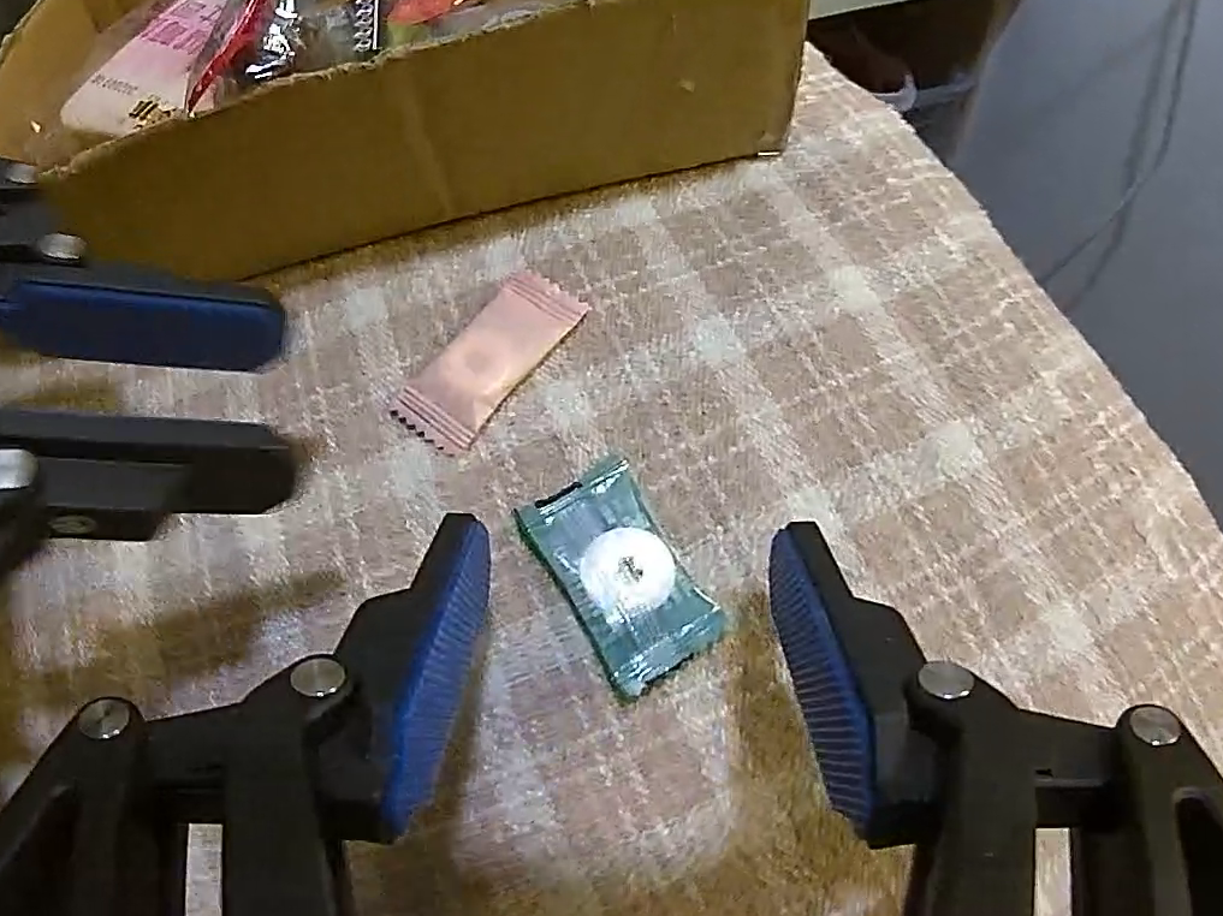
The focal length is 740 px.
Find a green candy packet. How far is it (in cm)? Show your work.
Location: (599, 542)
Endpoints: (571, 606), (670, 547)
Size in pixels = √((670 - 571)² + (606 - 547)²) = 115 px
Physical size ≈ 2.3 cm
Distance = focal length × physical size / size in pixels = 740 × 2.3 / 115 = 14.8 cm
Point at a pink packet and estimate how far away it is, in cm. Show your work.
Location: (485, 363)
Endpoints: (420, 435), (553, 284)
Size in pixels = √((553 - 420)² + (435 - 284)²) = 201 px
Physical size ≈ 4.9 cm
Distance = focal length × physical size / size in pixels = 740 × 4.9 / 201 = 18.0 cm
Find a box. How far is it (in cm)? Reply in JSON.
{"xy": [612, 87], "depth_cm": 17.3}
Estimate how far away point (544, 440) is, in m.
0.164
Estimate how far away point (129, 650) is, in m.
0.135
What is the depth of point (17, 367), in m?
0.181
